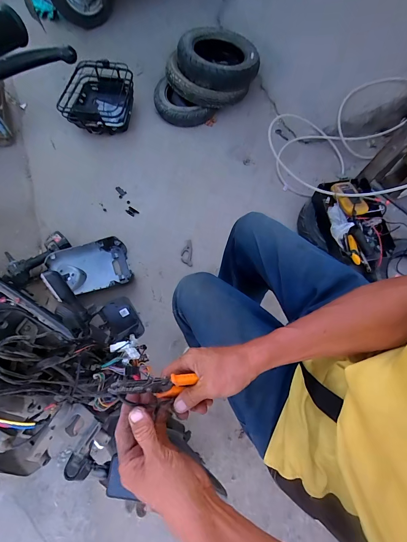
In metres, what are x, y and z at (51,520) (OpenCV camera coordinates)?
(-0.473, 0.781, 0.866)

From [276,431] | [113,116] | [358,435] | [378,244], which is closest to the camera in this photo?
[358,435]

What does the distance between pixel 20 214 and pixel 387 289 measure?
1358mm

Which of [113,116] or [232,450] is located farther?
[113,116]

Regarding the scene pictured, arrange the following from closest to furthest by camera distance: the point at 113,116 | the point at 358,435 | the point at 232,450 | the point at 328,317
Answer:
the point at 358,435, the point at 328,317, the point at 232,450, the point at 113,116

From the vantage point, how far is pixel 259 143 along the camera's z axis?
141.7cm

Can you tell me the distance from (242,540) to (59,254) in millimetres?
998

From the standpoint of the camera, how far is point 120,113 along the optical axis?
1186mm

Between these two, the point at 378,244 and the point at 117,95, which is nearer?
the point at 378,244

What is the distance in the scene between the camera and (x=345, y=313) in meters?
0.364

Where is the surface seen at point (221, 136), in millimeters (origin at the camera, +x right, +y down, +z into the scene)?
(86, -654, 1345)

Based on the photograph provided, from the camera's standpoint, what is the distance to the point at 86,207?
47.11 inches

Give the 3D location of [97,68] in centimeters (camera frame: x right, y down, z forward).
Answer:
(-46.3, -88.4, 120.8)

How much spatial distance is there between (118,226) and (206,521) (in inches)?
42.58

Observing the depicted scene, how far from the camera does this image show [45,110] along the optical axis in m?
1.259

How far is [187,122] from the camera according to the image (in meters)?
1.277

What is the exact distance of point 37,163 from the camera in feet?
4.035

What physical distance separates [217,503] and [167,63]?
143.2cm

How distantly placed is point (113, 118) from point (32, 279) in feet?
2.463

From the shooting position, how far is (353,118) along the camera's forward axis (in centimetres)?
129.0

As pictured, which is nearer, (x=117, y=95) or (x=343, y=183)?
(x=343, y=183)

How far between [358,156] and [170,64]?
0.933m

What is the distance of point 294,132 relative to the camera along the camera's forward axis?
1.302 metres
